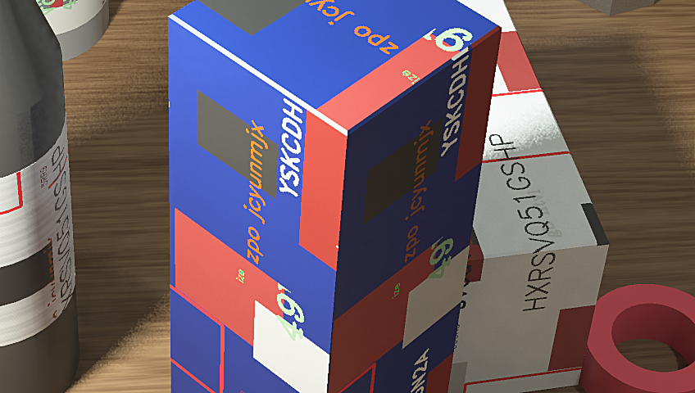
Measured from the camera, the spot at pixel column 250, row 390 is 23.0 inches away.
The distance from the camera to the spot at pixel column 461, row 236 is 22.4 inches.
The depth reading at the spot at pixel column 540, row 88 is 27.1 inches.
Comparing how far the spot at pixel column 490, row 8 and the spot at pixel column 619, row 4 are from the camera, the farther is the spot at pixel column 619, row 4.
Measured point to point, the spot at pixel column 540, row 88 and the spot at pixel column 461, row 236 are 5.3 inches apart.
